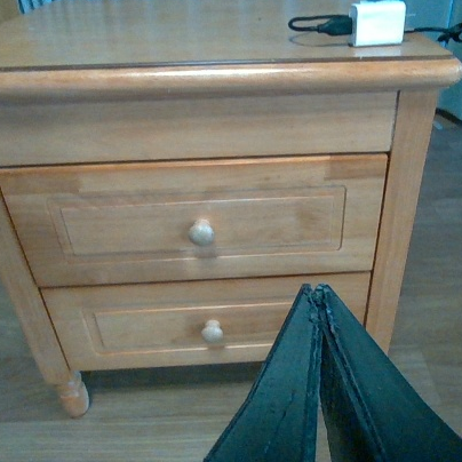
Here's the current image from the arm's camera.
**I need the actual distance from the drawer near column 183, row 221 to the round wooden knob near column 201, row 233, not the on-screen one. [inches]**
Around 1.0 in, point to point.

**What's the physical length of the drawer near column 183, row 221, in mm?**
369 mm.

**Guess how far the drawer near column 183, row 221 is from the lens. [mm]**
Depth: 460 mm.

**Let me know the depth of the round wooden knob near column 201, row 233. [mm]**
I'd estimate 451 mm.

